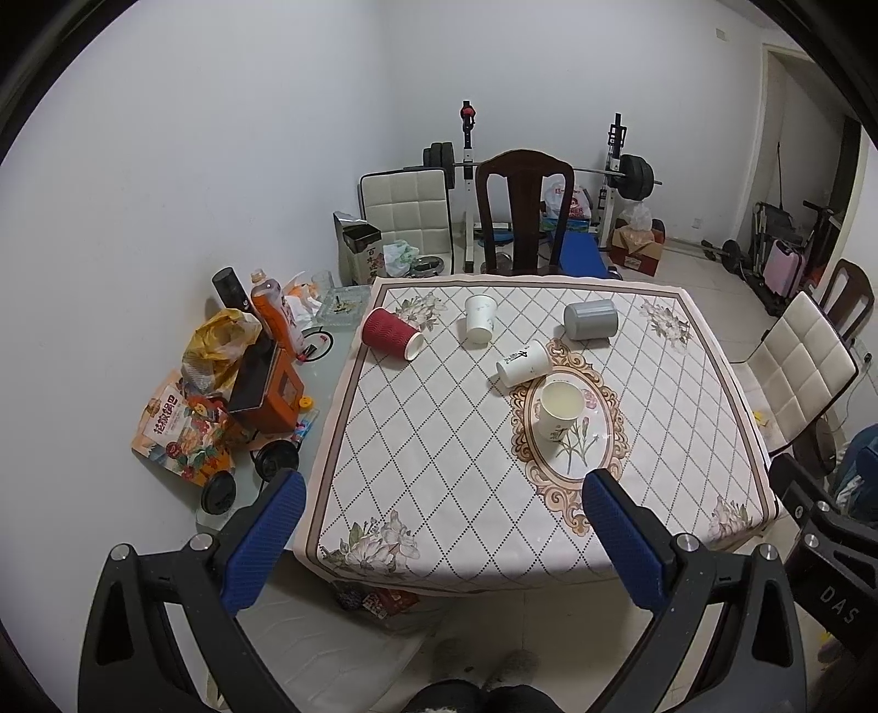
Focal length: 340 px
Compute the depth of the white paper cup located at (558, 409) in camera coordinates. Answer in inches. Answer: I'd estimate 19.2 in.
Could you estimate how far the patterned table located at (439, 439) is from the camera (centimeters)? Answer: Approximately 57.0 cm.
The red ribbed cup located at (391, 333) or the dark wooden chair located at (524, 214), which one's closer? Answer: Closer: the red ribbed cup
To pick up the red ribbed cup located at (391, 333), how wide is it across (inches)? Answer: I'd put it at 3.1 in.
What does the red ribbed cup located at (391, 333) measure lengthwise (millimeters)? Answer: Estimated 129 mm.
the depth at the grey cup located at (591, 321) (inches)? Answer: I'd say 25.1 in.
